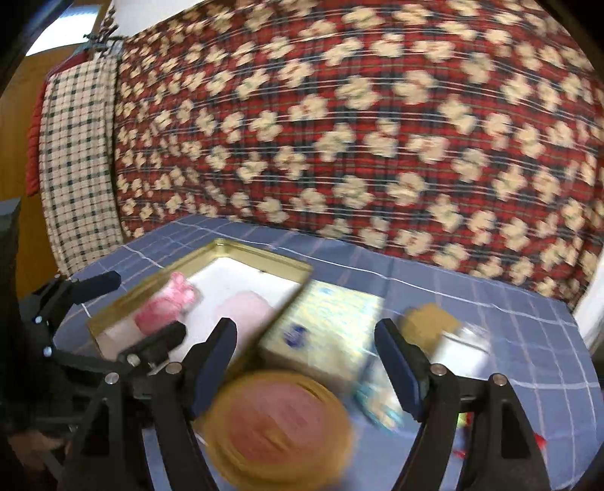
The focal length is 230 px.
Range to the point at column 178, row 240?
The point at column 178, row 240 sits about 51 cm away.
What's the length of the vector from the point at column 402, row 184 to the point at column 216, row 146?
Close to 45 cm.
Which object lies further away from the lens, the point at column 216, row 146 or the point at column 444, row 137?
The point at column 216, row 146, it's more distant.
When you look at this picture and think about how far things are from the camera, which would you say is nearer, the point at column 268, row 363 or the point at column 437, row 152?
the point at column 268, row 363
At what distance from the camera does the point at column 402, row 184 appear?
Depth: 41 cm.
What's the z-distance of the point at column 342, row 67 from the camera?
Maybe 33 cm.
